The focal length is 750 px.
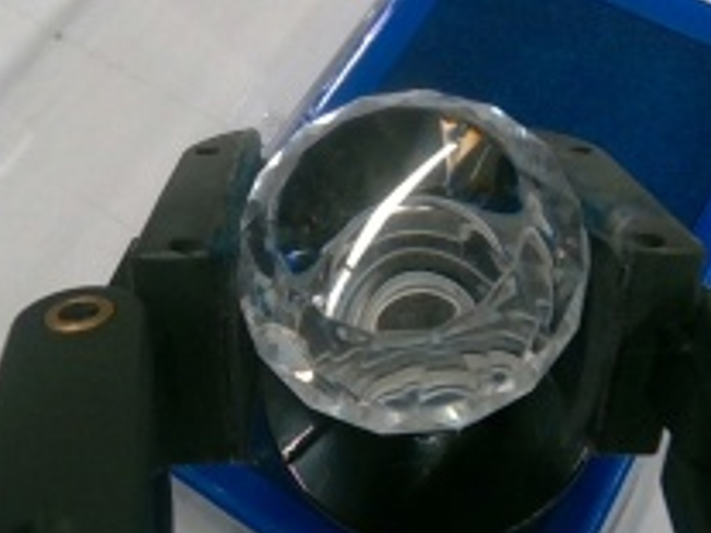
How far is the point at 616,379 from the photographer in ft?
0.29

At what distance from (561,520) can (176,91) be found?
120 mm

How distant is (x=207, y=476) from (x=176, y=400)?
44 mm

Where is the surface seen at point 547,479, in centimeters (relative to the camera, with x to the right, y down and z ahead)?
(2.5, 2.8, 9.8)

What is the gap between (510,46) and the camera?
151 millimetres

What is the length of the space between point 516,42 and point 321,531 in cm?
10.1

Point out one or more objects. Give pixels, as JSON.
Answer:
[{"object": "clear faceted handle", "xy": [413, 235]}]

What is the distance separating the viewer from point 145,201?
0.16m

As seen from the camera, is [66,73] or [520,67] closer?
[520,67]

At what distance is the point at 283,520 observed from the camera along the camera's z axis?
12.2 centimetres

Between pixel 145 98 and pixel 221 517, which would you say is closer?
pixel 221 517

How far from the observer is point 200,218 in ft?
0.29

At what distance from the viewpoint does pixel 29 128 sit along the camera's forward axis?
6.65 inches

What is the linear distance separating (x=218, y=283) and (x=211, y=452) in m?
0.02

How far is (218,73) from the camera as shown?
0.17 m

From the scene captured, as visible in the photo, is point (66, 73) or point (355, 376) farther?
point (66, 73)

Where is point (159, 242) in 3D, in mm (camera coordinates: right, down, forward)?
(-22, -3, 83)

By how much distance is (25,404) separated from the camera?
6.5 cm
